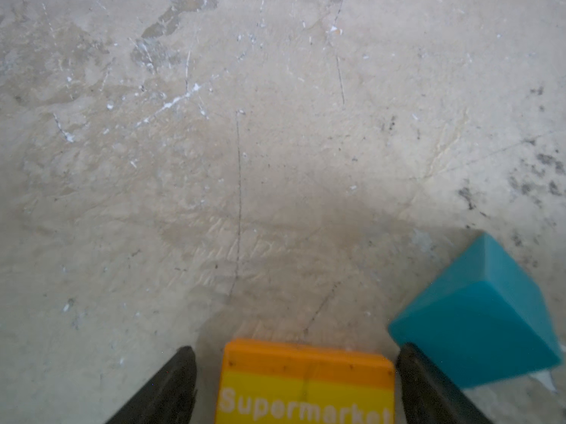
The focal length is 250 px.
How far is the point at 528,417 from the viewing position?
88mm

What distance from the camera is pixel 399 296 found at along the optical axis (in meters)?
0.101

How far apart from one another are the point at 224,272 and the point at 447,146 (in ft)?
0.371

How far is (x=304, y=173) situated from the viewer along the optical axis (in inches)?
4.57

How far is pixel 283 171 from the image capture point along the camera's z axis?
0.383 ft

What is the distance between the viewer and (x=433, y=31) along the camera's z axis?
0.130 m

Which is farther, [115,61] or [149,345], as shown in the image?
[115,61]

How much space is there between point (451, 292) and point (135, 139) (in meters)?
0.144

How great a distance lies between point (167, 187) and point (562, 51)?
204 millimetres

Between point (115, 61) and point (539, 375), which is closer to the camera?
point (539, 375)

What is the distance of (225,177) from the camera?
0.118 m

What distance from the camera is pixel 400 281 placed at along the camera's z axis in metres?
0.102

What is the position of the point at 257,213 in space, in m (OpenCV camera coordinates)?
(-0.011, 0.001, 0.113)

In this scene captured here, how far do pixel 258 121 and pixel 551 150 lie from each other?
136 mm

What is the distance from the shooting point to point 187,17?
141 millimetres

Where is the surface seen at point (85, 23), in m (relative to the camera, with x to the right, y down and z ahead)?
(-0.105, -0.095, 0.144)

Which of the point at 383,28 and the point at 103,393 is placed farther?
the point at 383,28
